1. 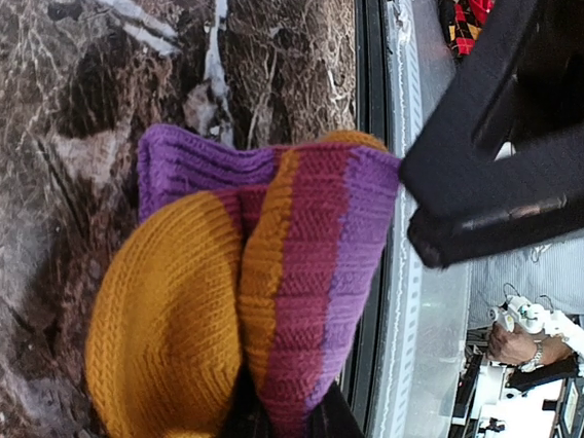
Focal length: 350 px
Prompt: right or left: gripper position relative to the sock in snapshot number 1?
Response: right

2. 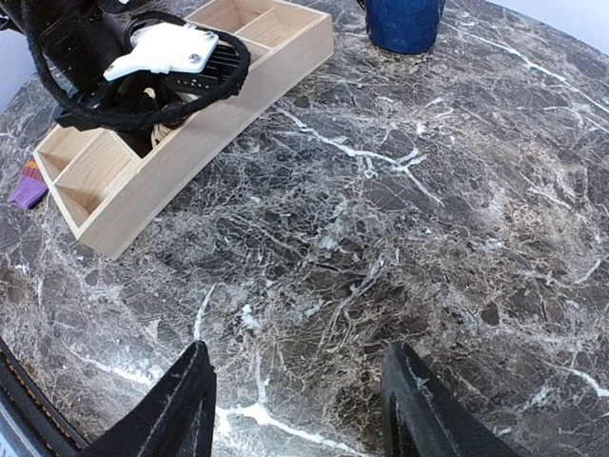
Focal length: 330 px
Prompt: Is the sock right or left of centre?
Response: left

